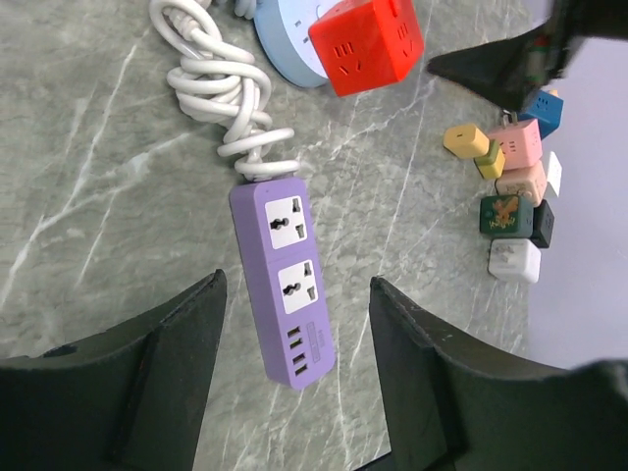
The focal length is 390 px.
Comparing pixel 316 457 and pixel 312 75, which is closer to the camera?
pixel 312 75

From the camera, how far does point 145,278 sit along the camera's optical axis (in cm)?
24.4

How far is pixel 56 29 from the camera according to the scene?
0.694ft

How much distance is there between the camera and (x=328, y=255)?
35.6 cm

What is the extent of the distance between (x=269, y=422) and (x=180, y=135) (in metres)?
0.231

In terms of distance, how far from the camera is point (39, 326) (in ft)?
0.675

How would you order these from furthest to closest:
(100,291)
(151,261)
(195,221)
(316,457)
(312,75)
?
(316,457) → (312,75) → (195,221) → (151,261) → (100,291)

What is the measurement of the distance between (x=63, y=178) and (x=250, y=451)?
0.774 ft

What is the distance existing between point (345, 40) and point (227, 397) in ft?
0.913

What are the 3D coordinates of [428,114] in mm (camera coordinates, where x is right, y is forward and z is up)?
(145, 478, 155)

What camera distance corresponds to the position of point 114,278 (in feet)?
0.759

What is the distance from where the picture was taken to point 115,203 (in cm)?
23.2

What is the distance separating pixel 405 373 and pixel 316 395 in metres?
0.275

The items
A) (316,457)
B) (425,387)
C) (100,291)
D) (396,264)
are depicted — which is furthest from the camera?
(396,264)

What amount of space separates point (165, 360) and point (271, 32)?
26.5cm

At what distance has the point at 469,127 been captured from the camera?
0.485m

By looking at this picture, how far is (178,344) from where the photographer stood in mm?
98

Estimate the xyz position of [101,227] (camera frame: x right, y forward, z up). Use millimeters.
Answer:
(-126, 227, 6)

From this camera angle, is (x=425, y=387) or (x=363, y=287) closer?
(x=425, y=387)

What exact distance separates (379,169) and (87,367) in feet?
1.233

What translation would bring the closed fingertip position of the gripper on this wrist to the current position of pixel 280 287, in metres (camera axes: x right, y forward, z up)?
(-0.017, 0.128, -0.018)

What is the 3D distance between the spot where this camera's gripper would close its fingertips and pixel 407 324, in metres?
0.061

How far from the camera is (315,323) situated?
0.301 m

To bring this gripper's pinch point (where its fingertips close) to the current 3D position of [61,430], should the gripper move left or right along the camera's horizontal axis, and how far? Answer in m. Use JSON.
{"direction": "left", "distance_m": 0.032}

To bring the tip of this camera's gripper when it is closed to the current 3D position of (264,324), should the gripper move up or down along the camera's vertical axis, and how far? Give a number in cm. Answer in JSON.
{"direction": "down", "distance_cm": 4.8}

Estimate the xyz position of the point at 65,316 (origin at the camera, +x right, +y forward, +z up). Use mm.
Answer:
(-139, 214, -44)
